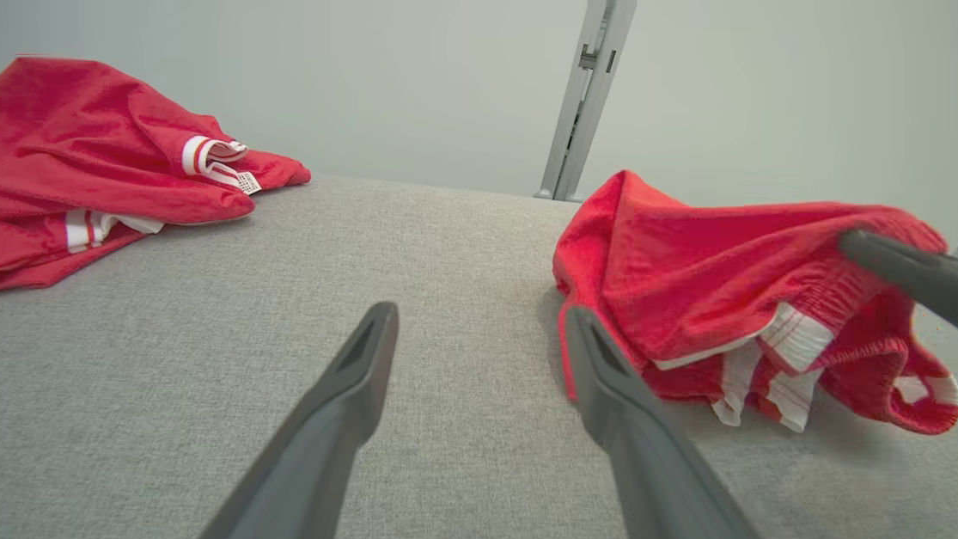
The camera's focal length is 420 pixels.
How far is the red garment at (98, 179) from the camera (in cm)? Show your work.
True span ≈ 13.3 cm
Edges: (55, 59), (122, 246)
Span in pixels = √((122 − 55)² + (246 − 59)²) = 199 px
Depth = focal length × true span ÷ span in pixels = 420 × 13.3 ÷ 199 = 28.1 cm
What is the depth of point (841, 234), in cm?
16.5
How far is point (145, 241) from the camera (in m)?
0.299
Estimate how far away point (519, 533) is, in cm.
18.4
